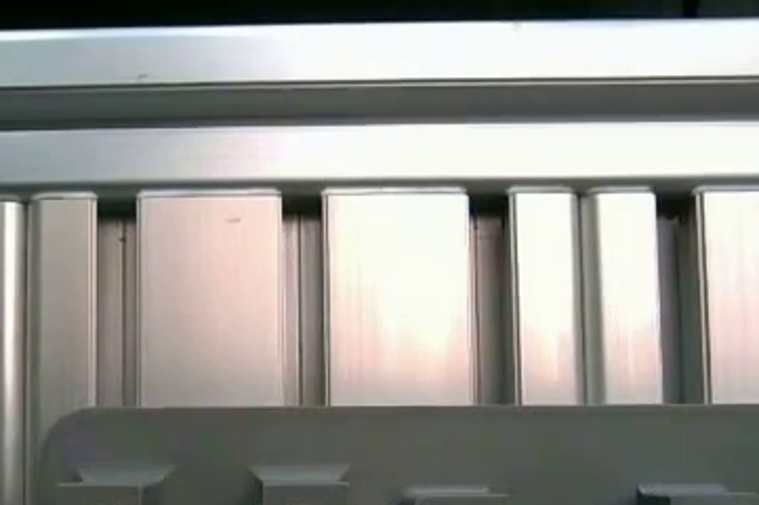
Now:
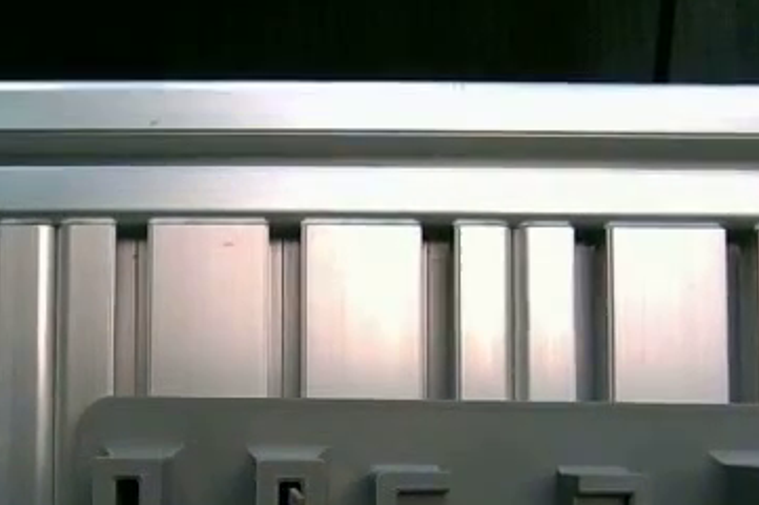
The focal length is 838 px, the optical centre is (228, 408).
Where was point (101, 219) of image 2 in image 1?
[80, 194]
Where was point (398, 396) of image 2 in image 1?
[442, 402]
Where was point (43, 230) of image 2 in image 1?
[9, 208]
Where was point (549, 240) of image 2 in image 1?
[625, 210]
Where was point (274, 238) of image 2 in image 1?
[289, 214]
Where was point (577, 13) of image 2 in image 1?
[595, 8]
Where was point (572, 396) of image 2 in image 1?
[659, 398]
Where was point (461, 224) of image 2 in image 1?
[517, 191]
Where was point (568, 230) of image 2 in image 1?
[649, 197]
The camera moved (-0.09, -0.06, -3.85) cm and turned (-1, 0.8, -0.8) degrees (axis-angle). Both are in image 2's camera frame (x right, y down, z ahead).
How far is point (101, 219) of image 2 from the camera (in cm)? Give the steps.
In image 1: (80, 194)
Lens distortion: small
Corrected for the turn = (80, 194) rotated by (1, -0.8, 0.8) degrees = (70, 176)
Parallax in y = 176 - 219 = -43 px
Pixels from centre = 176 - 408 = -232 px
Depth = (focal length * move down - pixels from centre * move ahead) / parallax = (838 * (-0.06) - (-232) * (-3.85)) / (-43) = (-50.28 - 893.2) / (-43) = -943.48 / (-43) = 21.9 cm
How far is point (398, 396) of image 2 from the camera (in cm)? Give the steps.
In image 1: (442, 402)
Lens distortion: small
Corrected for the turn = (442, 402) rotated by (1, -0.8, 0.8) degrees = (430, 390)
Parallax in x = 430 - 398 = 32 px
Pixels from centre = 430 - 228 = 202 px
Depth = (focal length * move right - pixels from centre * move ahead) / parallax = (838 * (-0.09) - 202 * (-3.85)) / 32 = (-75.42 - (-777.7)) / 32 = 702.28 / 32 = 21.9 cm
